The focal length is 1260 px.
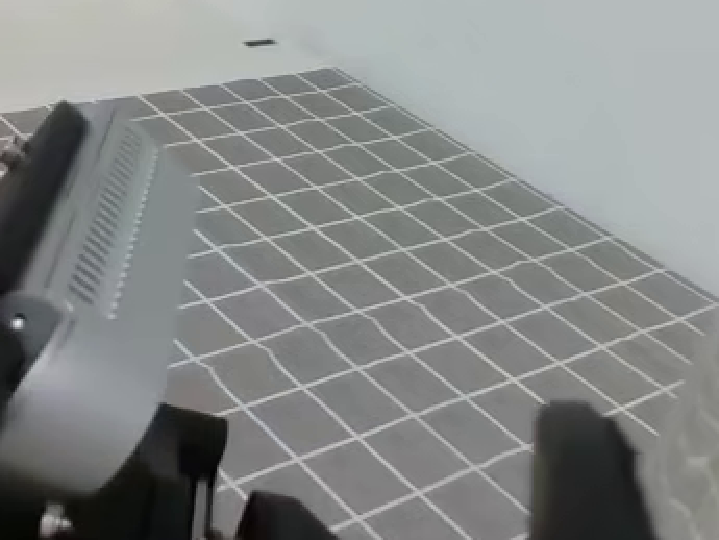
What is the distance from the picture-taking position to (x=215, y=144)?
0.93m

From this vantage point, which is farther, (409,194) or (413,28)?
(413,28)

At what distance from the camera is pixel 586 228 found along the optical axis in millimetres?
914

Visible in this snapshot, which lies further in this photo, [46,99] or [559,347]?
[46,99]

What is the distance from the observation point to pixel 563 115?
93.1cm

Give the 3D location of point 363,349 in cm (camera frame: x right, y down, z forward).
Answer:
(0.2, 4.5, 72.0)

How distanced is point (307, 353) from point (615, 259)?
0.27 m

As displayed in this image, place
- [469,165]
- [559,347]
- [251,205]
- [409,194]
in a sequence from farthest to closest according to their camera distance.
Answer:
1. [469,165]
2. [409,194]
3. [251,205]
4. [559,347]

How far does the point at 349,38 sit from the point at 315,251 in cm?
34.9

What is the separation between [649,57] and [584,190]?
0.12 meters

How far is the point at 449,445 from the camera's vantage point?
2.150ft

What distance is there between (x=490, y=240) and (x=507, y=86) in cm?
15.8

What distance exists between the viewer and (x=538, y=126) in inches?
37.46

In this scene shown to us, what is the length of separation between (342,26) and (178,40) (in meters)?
0.15

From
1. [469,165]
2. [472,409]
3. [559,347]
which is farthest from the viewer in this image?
[469,165]

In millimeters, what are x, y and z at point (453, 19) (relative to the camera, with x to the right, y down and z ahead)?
(74, -198, 998)

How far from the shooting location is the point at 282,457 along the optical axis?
2.044 ft

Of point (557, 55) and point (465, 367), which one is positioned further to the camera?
point (557, 55)

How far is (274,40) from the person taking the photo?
117.8 centimetres

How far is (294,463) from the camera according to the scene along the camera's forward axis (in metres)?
0.62

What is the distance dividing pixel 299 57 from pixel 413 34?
0.441ft

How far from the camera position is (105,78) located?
1012 mm

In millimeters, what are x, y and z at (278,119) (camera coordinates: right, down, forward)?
(-64, -118, 991)
